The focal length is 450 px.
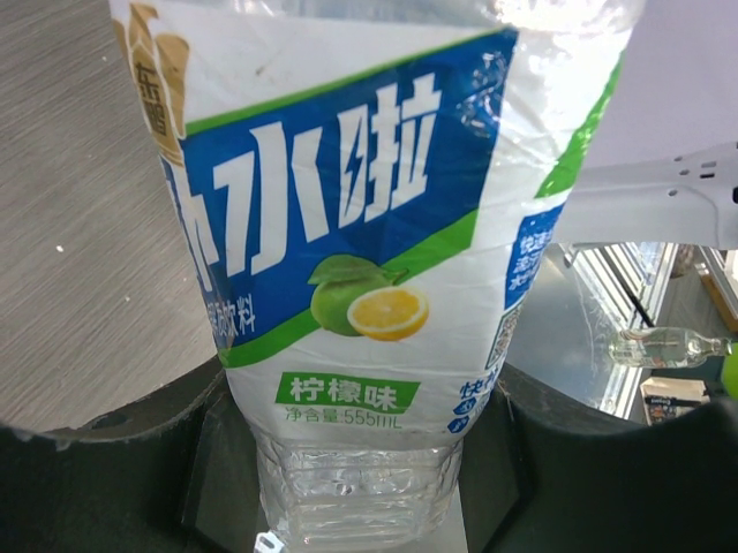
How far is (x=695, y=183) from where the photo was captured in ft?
1.026

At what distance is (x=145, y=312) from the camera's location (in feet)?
1.254

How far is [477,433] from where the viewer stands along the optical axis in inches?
3.91

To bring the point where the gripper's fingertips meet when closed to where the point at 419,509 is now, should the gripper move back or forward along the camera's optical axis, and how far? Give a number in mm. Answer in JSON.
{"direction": "back", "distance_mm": 43}

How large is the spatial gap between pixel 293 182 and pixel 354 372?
33 millimetres

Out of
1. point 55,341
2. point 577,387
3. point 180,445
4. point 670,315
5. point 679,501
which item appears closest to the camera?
point 679,501

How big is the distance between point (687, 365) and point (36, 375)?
84.6 centimetres

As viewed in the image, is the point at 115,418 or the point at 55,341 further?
the point at 55,341

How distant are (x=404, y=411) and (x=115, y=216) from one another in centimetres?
37.9

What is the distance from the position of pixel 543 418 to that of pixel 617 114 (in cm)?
68.0

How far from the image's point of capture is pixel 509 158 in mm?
51

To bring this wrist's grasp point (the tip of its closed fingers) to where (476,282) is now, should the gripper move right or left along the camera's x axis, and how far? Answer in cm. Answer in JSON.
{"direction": "right", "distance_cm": 1.8}

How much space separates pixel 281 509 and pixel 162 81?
0.097 meters

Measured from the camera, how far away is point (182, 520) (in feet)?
0.230

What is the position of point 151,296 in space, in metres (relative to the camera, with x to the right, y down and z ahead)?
(-0.187, 0.015, 0.386)

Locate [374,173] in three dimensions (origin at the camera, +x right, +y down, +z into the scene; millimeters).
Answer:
(0, -12, 52)

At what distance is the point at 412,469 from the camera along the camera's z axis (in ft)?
0.315

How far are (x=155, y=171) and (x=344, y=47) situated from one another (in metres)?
0.410

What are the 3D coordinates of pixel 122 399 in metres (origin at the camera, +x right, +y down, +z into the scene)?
(-0.200, 0.097, 0.363)

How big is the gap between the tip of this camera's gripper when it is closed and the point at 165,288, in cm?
30.1

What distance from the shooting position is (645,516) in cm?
4.7

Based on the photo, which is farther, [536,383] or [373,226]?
[536,383]

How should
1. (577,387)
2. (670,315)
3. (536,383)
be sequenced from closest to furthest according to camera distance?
(536,383) → (577,387) → (670,315)

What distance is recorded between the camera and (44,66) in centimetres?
36.4

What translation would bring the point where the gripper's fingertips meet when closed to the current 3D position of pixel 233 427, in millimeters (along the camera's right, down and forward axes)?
(-26, 13, -54)

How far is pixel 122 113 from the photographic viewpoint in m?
0.393
